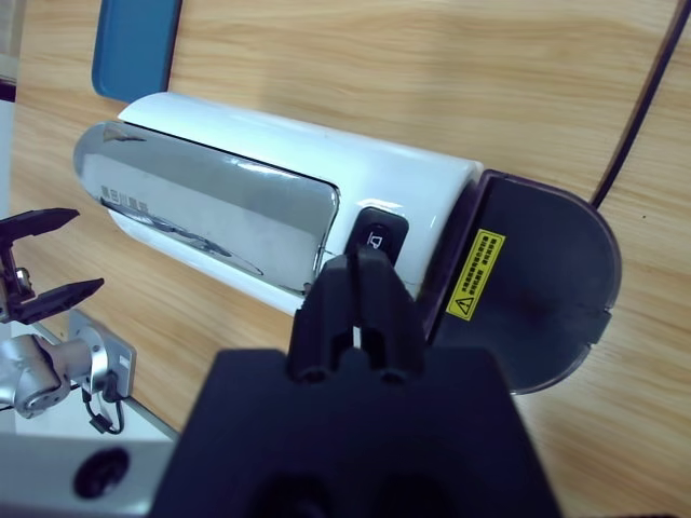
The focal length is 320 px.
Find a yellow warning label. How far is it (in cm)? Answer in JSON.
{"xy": [488, 243], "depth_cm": 15.1}
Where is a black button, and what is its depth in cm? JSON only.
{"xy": [378, 229], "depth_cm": 11.7}
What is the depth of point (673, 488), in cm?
26.9
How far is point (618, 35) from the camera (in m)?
0.247
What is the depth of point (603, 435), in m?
0.289
